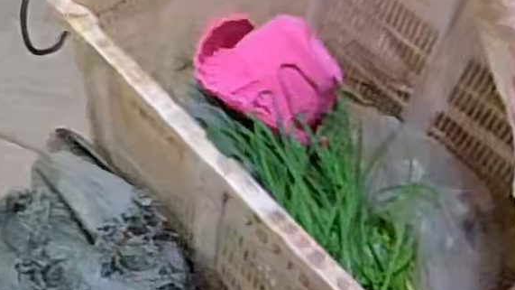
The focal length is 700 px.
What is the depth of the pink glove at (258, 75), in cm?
104.3
